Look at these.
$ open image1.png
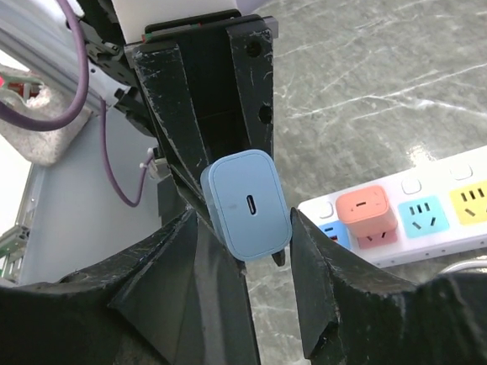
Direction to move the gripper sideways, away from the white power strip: left.
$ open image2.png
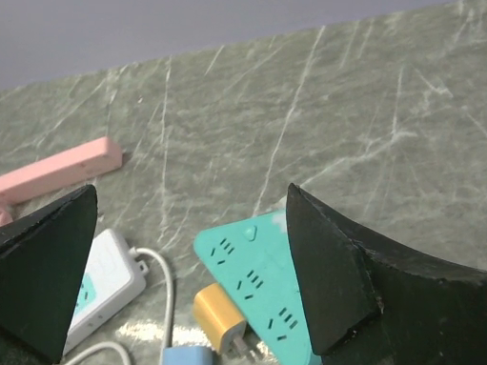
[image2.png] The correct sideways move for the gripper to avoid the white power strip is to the right.
